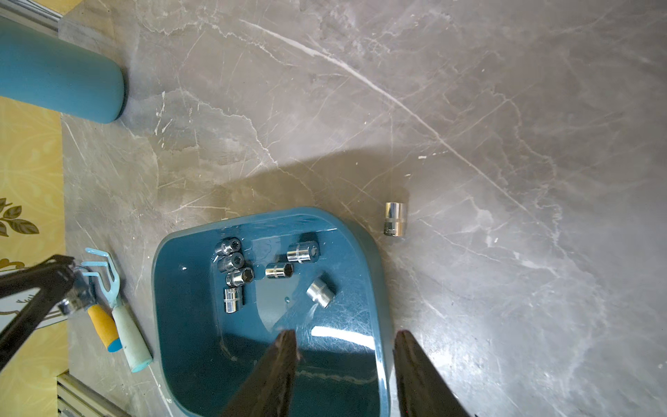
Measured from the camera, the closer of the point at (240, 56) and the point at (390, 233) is the point at (390, 233).
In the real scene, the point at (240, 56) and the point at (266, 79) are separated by 5cm, point to point.
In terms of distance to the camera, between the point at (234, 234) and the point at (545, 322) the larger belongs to the point at (234, 234).
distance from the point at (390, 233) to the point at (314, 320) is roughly 12cm
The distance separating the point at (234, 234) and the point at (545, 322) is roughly 29cm.
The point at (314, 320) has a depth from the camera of 24cm.
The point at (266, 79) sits 27cm from the camera.
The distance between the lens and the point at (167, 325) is 25cm.
